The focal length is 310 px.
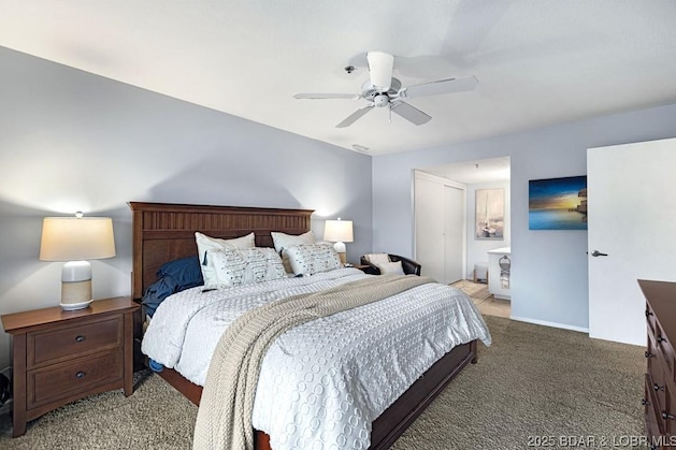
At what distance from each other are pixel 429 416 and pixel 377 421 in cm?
61

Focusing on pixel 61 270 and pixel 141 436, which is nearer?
pixel 141 436

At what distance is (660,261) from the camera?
9.91 feet

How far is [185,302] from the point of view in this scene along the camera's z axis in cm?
211

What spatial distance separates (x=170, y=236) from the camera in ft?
9.33

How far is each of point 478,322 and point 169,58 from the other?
3105mm

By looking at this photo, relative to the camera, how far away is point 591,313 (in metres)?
3.38

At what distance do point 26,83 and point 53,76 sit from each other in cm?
17

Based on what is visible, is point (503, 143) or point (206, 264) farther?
point (503, 143)

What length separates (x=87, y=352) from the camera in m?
2.09

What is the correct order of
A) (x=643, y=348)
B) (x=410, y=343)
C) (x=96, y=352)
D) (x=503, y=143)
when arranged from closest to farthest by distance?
(x=410, y=343) < (x=96, y=352) < (x=643, y=348) < (x=503, y=143)

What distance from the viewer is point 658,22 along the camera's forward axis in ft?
6.11

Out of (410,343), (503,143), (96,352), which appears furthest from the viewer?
(503,143)

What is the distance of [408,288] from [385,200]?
9.71 ft

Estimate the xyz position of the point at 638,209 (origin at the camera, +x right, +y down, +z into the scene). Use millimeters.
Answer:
(2981, -148, 3108)

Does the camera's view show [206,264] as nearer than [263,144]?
Yes

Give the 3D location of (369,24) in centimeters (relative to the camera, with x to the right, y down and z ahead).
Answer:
(19, -119, 186)

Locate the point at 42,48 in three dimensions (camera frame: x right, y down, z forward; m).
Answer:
(-2.04, -1.21, 2.16)

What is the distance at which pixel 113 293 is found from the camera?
2.63 metres

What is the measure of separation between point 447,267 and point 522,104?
3.71 m

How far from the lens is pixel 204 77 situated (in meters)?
2.57

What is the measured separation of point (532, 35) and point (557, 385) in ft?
8.23

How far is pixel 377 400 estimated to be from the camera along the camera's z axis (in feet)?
4.83
